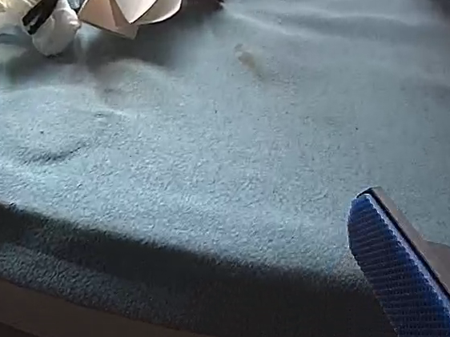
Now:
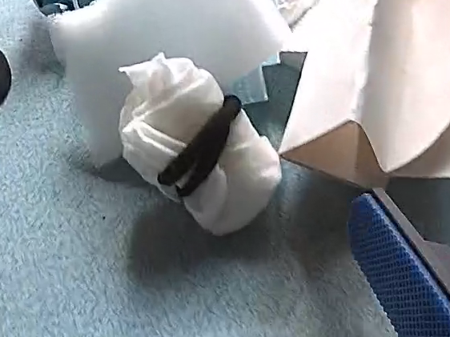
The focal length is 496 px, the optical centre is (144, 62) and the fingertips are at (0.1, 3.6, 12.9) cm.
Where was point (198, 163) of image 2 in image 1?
[41, 13]
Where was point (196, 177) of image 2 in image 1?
[40, 20]
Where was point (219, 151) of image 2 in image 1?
[52, 10]
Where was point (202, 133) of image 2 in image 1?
out of view
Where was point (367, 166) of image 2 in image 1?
[120, 20]
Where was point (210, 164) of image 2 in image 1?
[47, 15]
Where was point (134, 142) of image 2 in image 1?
out of view
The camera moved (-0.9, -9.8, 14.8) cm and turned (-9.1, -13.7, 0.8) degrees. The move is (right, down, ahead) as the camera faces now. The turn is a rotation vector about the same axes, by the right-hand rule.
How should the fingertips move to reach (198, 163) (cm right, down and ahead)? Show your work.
Same point in image 1: (41, 13)
Lens distortion: small
Without the rotation = (41, 13) rotated by (9.1, 13.7, -0.8) degrees = (159, -66)
Shift in y = -66 - 163 = -229 px
Pixels from centre = -66 - 62 = -128 px
Depth = (focal length × move down - pixels from centre × move ahead) / shift = (496 × (-9.8) - (-128) × 14.8) / (-229) = (-4860.8 - (-1894.4)) / (-229) = -2966.4 / (-229) = 13.0 cm
Right of the camera = (x - centre x) × depth / focal length = (198 - 144) × 13.0 / 496 = 1.4 cm
Down from the camera = (y - centre y) × depth / focal length = (163 - 62) × 13.0 / 496 = 2.6 cm
Offset = (right, down, depth) - fingertips = (1.4, 2.6, 13.0) - (0.1, 3.6, 12.9) = (1.3, -1.0, 0.1) cm
Would the fingertips close on that exact spot? yes
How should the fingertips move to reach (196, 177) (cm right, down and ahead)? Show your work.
Same point in image 1: (40, 20)
Lens distortion: small
Without the rotation = (40, 20) rotated by (9.1, 13.7, -0.8) degrees = (158, -59)
Shift in y = -59 - 177 = -236 px
Pixels from centre = -59 - 62 = -121 px
Depth = (focal length × move down - pixels from centre × move ahead) / shift = (496 × (-9.8) - (-121) × 14.8) / (-236) = (-4860.8 - (-1790.8)) / (-236) = -3070 / (-236) = 13.0 cm
Right of the camera = (x - centre x) × depth / focal length = (196 - 144) × 13.0 / 496 = 1.4 cm
Down from the camera = (y - centre y) × depth / focal length = (177 - 62) × 13.0 / 496 = 3.0 cm
Offset = (right, down, depth) - fingertips = (1.4, 3.0, 13.0) - (0.1, 3.6, 12.9) = (1.3, -0.6, 0.1) cm
Would the fingertips close on that exact spot? yes
